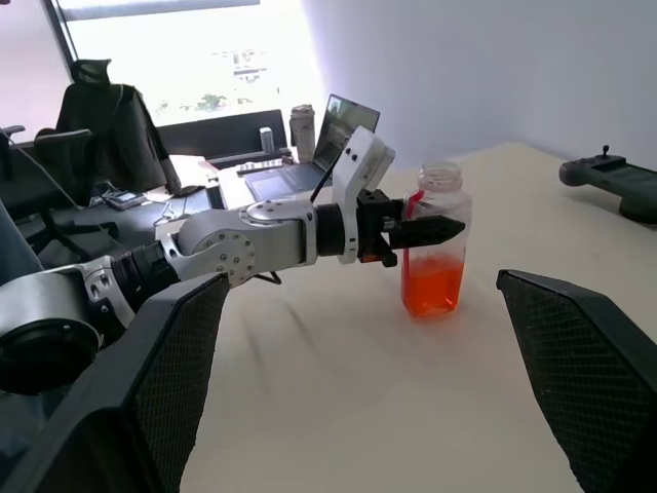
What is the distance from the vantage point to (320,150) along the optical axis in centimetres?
121.2

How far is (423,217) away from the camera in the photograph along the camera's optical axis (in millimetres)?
370

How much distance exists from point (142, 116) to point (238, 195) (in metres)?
0.84

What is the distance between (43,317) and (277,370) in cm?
20.1

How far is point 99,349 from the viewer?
0.30 m

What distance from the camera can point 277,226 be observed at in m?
0.35

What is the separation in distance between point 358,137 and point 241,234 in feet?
0.43

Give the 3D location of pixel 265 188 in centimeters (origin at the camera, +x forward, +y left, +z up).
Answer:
(105.5, 15.6, 14.9)

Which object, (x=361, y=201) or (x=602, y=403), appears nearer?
(x=602, y=403)

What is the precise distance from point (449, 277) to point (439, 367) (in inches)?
3.47

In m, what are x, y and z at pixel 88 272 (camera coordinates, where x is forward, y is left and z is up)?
(0.306, 0.181, -0.021)

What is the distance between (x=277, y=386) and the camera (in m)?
0.37

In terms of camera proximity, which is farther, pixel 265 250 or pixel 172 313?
pixel 265 250

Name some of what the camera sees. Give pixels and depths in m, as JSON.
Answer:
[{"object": "bottle", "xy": [433, 282], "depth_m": 0.409}]

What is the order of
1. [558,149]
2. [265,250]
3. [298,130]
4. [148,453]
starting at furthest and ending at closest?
[298,130] → [558,149] → [265,250] → [148,453]

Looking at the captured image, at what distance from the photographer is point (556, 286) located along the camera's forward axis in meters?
0.08

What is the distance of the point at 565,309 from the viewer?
7.6cm

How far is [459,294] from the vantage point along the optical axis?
0.42 meters
